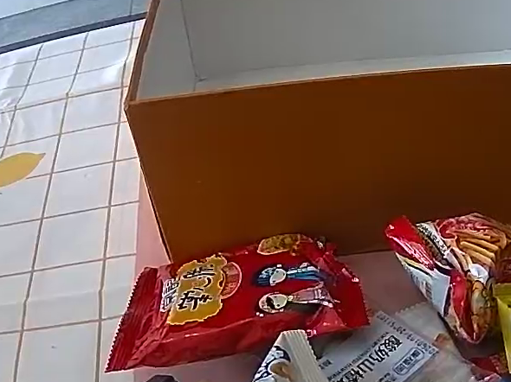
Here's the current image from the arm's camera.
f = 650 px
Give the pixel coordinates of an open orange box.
(404, 140)
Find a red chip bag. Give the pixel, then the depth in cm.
(475, 267), 29.3 cm
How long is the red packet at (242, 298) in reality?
12.3 cm
